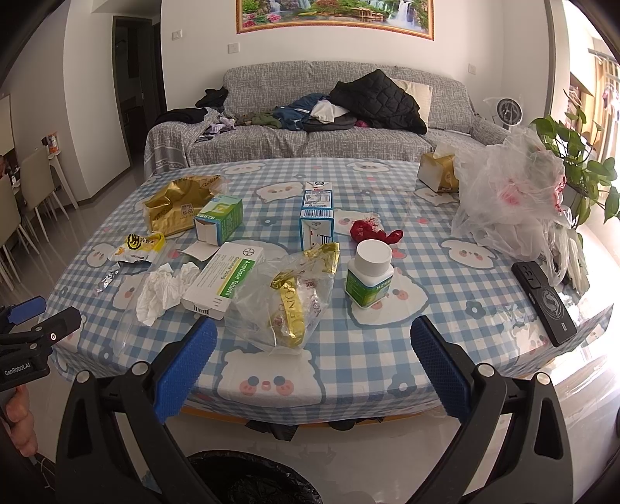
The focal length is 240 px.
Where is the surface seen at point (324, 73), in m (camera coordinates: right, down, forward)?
(0.062, -1.256, 1.338)

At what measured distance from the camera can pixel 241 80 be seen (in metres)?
1.335

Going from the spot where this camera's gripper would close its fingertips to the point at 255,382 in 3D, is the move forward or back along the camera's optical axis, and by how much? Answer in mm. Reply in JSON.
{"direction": "forward", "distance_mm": 67}

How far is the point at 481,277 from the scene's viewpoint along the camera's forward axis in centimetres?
29.3

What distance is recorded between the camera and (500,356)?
7.75 inches

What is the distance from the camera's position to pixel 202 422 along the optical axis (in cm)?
50.0

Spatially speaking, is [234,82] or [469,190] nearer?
[469,190]

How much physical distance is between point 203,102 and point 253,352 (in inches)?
72.22

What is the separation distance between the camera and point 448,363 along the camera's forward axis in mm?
71

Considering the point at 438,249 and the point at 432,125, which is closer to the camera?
the point at 438,249

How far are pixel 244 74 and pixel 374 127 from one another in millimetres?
1038

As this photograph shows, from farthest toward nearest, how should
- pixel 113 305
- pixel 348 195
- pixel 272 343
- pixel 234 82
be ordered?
pixel 234 82 > pixel 348 195 > pixel 113 305 > pixel 272 343

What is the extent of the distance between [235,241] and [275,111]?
1.209 m

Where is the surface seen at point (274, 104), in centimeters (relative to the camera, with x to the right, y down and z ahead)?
(-28.3, -101.8, 140.1)

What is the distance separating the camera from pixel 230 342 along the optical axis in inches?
9.01

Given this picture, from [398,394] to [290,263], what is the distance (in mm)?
166

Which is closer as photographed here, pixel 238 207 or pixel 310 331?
pixel 310 331

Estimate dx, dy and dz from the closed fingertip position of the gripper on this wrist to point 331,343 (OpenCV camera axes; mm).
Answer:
(14, 56, 102)

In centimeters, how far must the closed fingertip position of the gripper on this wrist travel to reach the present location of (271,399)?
12.4

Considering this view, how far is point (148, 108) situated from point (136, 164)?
36.97 inches

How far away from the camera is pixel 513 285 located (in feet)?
0.905

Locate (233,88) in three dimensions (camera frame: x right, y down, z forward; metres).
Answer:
(-0.599, -1.183, 1.353)

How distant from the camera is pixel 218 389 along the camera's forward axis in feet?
0.617

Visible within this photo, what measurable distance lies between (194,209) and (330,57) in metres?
1.724

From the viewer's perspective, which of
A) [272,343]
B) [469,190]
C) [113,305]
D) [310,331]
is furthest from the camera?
[469,190]

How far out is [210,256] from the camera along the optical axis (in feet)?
1.048

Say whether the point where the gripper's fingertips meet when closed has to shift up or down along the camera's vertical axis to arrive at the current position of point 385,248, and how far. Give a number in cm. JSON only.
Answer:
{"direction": "up", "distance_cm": 4.1}
